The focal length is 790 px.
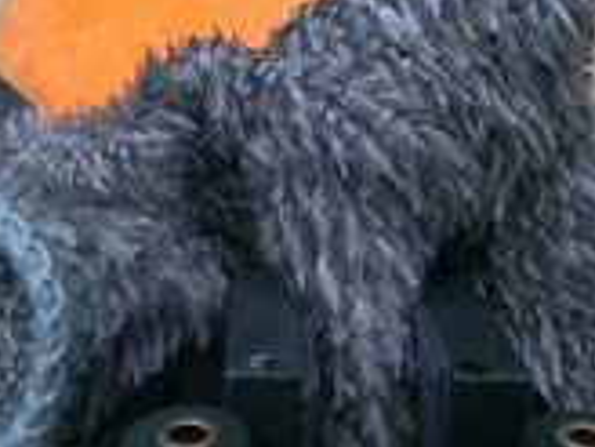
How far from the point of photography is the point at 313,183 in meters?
0.083

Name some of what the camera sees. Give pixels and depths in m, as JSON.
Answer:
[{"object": "grey cloth", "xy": [368, 179], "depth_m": 0.083}]

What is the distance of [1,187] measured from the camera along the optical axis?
3.43 inches

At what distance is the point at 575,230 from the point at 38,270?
0.062 meters

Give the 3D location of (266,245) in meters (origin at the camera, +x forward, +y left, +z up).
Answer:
(0.087, 0.004, -0.002)

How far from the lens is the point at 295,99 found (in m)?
0.084

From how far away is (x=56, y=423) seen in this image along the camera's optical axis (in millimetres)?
82

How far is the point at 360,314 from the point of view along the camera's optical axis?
81mm

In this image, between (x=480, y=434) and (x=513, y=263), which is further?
(x=513, y=263)

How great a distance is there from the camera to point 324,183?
0.272 ft

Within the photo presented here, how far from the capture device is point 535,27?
0.290 feet

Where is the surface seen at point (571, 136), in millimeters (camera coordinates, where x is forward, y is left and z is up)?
(95, -32, 10)

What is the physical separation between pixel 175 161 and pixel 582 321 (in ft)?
0.172

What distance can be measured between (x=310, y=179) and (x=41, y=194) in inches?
1.18

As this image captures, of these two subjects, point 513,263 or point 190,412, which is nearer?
point 190,412

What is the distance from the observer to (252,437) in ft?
0.233

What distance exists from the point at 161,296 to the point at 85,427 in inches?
0.67
